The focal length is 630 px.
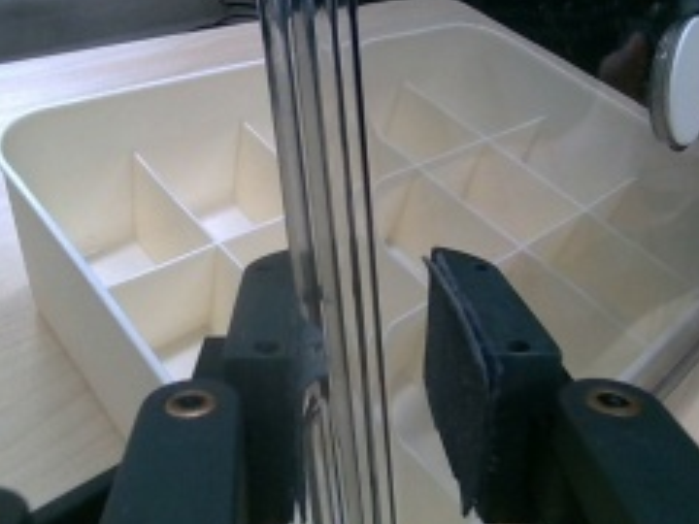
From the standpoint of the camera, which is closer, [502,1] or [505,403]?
[505,403]

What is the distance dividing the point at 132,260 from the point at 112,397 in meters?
0.08

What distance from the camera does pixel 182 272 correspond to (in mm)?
226

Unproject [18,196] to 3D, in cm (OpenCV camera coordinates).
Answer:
(-10.7, -2.1, 19.5)

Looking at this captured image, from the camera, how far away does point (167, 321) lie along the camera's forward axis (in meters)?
0.24

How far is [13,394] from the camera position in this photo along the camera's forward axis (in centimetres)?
22.0

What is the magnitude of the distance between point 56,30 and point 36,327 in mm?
1672

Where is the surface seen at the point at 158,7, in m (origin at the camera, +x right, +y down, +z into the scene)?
(-0.580, -0.773, 1.866)

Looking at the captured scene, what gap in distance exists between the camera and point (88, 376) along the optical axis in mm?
224

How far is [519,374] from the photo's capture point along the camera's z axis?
0.248 feet

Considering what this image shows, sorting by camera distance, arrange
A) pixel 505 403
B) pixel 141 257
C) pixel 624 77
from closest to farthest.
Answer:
pixel 505 403
pixel 624 77
pixel 141 257

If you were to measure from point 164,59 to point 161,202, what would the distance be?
0.20 m

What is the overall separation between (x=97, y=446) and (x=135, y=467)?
17.6 centimetres

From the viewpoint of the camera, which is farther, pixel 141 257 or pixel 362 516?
pixel 141 257

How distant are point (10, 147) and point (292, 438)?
178 mm

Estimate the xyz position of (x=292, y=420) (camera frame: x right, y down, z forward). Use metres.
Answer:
(-0.007, 0.020, 0.080)

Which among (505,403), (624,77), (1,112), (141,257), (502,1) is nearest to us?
(505,403)

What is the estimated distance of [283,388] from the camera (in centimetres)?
7.8

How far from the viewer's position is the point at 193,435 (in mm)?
65

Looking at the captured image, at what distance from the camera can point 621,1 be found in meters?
0.18

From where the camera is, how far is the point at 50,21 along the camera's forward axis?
65.23 inches

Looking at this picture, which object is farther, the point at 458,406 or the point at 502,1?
the point at 502,1

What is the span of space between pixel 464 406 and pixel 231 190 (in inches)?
9.52
